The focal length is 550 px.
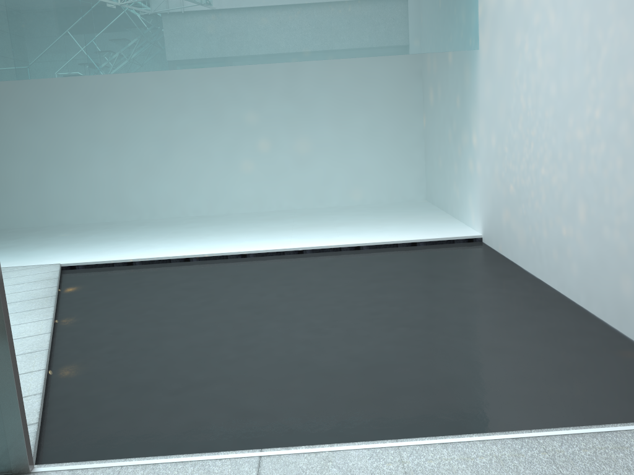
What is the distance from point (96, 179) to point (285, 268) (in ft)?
12.3

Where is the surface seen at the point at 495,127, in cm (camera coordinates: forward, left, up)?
(431, -140, 71)

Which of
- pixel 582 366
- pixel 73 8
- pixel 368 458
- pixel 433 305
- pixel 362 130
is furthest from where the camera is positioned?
pixel 362 130

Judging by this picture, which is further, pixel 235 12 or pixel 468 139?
pixel 468 139

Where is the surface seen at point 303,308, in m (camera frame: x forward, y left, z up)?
(3.35, 0.08, -0.55)

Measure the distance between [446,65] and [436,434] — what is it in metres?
4.48

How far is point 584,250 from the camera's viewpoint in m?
3.01

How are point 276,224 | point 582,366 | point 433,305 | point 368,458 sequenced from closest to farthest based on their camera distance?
point 368,458
point 582,366
point 433,305
point 276,224

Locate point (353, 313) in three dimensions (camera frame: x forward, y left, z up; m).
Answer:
(3.21, -0.22, -0.56)

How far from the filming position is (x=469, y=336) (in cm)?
276

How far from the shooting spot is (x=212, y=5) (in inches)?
176

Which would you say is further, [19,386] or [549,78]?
[549,78]

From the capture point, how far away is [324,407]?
7.10 ft

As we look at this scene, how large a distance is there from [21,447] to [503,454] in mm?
1512

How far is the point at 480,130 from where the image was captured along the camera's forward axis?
15.3ft

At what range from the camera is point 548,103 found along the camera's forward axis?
10.9 ft

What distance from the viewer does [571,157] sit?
3.08 meters

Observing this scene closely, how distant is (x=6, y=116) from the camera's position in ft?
22.3

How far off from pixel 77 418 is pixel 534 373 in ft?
6.21

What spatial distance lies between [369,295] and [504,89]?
1.87 m

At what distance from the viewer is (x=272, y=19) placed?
4.49 metres

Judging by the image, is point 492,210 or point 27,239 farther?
point 27,239

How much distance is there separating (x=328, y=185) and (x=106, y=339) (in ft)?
14.2
